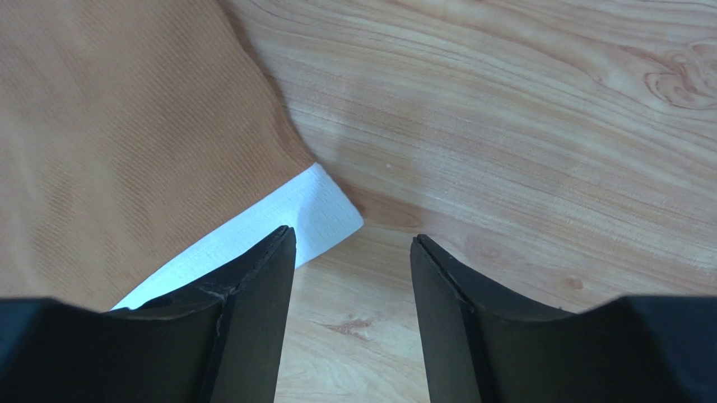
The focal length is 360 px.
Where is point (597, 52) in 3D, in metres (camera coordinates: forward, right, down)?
(0.154, 0.105, -0.064)

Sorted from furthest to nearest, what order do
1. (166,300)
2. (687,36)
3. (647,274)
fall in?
(647,274) → (687,36) → (166,300)

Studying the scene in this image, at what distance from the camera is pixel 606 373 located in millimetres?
37

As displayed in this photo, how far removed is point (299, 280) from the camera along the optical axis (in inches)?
6.97

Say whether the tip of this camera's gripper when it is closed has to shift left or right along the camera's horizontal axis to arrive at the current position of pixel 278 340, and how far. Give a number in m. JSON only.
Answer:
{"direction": "left", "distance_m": 0.025}

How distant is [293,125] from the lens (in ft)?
0.530

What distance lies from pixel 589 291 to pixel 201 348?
184 mm

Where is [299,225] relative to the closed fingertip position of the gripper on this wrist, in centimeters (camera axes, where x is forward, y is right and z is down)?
(2.0, -2.5, -0.5)

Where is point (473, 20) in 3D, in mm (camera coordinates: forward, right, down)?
(152, 51, -76)

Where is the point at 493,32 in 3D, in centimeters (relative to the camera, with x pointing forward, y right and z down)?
(15.3, 6.0, -7.2)

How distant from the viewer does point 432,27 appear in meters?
0.153

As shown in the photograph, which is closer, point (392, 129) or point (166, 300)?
point (166, 300)

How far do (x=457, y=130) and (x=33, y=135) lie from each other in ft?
0.635

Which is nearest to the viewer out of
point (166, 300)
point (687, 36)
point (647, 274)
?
point (166, 300)

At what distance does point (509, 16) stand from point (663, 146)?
0.092 m

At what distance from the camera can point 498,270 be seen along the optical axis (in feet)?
0.574

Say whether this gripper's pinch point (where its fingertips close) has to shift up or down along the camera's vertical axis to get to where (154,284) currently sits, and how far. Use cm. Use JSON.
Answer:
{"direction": "down", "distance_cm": 2.4}

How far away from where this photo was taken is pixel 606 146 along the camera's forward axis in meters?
0.162

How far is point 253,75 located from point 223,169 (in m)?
0.044

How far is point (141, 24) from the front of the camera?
0.153m

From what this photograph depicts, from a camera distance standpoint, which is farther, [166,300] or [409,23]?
[409,23]

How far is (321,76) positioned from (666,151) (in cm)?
16.0

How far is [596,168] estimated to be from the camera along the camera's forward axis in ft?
0.539

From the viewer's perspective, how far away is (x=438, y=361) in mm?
96

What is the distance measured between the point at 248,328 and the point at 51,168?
148 mm

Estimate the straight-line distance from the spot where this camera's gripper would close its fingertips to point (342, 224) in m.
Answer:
0.021
